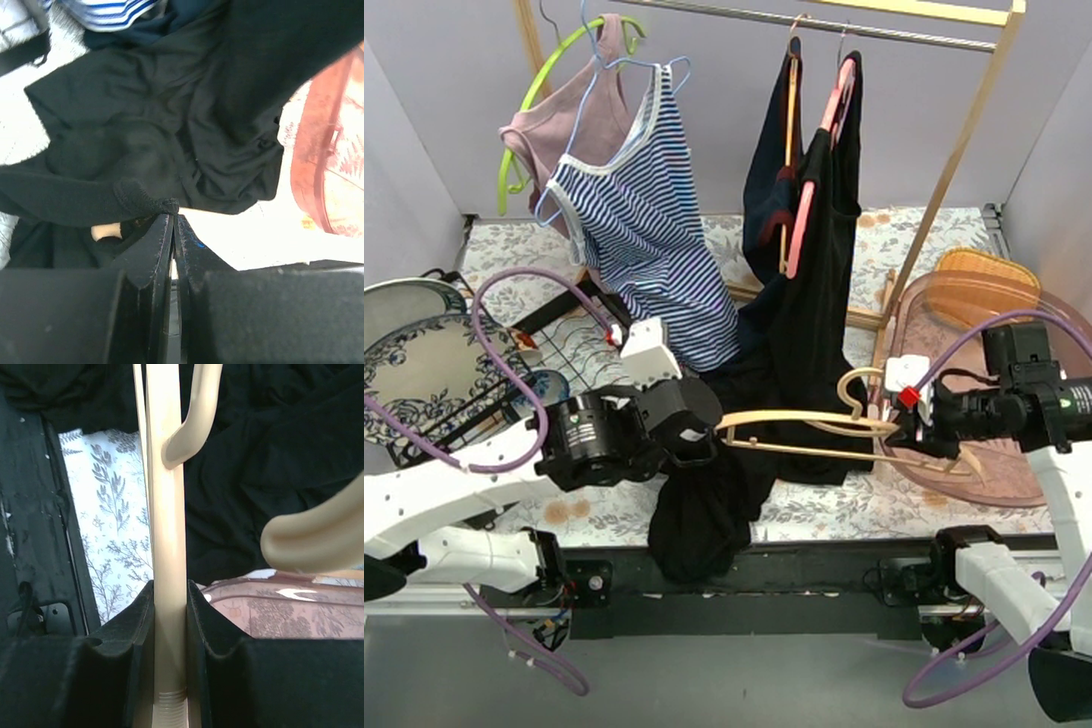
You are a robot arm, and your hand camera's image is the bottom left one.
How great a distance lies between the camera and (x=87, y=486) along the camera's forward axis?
35.0 centimetres

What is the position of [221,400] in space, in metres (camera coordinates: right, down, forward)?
(0.046, -0.171, 0.353)

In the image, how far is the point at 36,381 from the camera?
30.5 cm

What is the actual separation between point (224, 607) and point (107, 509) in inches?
7.28

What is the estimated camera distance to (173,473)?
0.333 ft

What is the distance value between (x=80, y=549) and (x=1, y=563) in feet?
0.298

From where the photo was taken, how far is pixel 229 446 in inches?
12.66

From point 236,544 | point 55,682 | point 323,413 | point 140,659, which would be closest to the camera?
point 55,682

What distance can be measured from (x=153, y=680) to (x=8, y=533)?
31.1 centimetres

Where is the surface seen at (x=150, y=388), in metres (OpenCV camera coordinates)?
(-0.011, -0.053, 0.101)

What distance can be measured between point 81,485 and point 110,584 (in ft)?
0.398

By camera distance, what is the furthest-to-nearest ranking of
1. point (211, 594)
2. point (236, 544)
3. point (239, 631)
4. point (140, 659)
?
1. point (211, 594)
2. point (236, 544)
3. point (239, 631)
4. point (140, 659)

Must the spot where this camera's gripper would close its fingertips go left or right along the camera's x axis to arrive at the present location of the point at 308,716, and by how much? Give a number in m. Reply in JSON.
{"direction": "right", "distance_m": 0.018}

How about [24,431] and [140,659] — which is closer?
[140,659]

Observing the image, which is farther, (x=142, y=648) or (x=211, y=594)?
(x=211, y=594)

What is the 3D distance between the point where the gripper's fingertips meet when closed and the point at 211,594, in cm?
21.1

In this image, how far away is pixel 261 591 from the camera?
10.79 inches

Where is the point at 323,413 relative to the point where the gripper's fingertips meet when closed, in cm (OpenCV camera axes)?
(11.2, -12.1, 7.8)

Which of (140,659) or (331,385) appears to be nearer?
(140,659)

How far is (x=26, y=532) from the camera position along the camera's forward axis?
34.1 centimetres

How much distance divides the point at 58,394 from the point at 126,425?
0.253 ft

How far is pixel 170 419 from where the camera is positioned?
10.0cm

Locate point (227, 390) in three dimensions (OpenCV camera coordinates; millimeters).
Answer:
(54, -187, 359)

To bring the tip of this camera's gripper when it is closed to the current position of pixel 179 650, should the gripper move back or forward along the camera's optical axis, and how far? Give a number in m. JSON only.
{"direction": "back", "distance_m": 0.043}

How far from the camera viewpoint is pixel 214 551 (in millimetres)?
337

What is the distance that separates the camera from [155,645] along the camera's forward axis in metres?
0.105

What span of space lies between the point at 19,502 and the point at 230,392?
283mm
